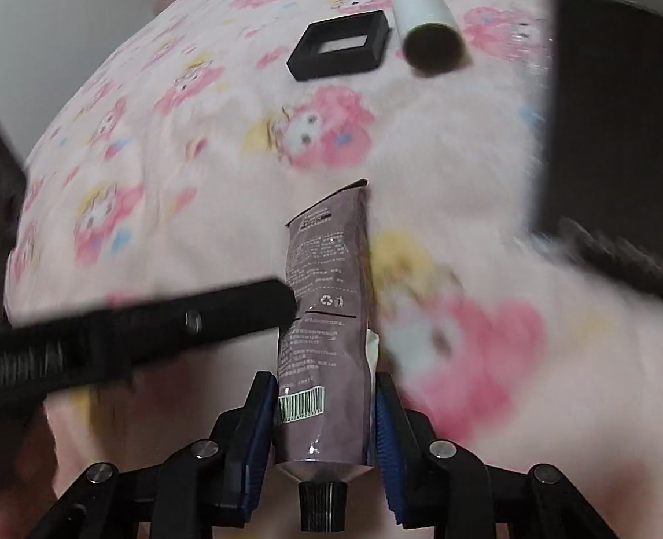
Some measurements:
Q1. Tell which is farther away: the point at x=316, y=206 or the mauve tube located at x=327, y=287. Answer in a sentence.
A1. As for the point at x=316, y=206 and the mauve tube located at x=327, y=287, the farther away is the point at x=316, y=206.

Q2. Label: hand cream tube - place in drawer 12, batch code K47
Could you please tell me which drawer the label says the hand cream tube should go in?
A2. The label says it should go in drawer 12.

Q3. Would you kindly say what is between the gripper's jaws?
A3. A mauve tube with a black cap

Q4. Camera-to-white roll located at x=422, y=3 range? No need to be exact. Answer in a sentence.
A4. The depth of the white roll located at x=422, y=3 is 19 cm.

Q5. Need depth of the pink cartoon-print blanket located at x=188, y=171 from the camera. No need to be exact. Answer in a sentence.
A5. The pink cartoon-print blanket located at x=188, y=171 lies at roughly 24 cm from the camera.

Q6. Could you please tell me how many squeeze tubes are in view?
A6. Just one

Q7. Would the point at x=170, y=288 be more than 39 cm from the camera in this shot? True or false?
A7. false

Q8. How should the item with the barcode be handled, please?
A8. Grip it gently so that its contents aren't squeezed out.

